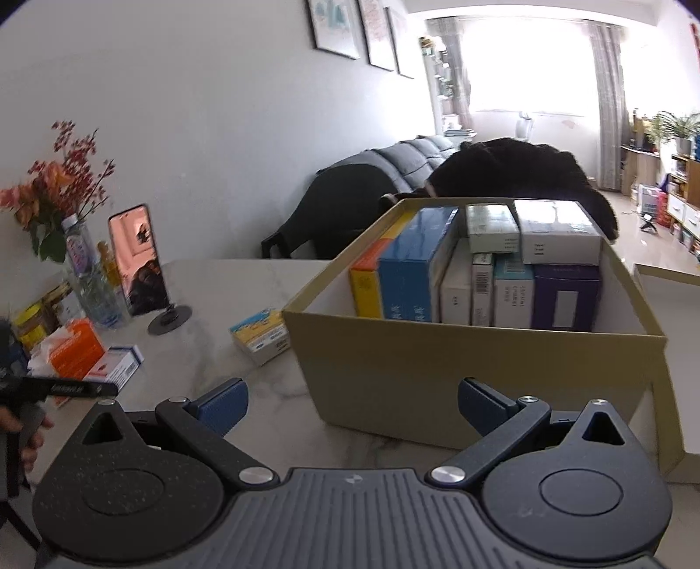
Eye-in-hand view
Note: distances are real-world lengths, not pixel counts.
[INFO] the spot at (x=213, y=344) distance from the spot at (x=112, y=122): 67.9 cm.
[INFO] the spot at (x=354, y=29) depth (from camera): 154.5 cm.
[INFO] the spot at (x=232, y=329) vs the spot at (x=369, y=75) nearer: The spot at (x=232, y=329).
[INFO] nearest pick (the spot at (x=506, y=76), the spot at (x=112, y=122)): The spot at (x=112, y=122).
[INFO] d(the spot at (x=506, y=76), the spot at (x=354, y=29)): 290.7 cm.
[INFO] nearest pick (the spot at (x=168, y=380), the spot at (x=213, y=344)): The spot at (x=168, y=380).
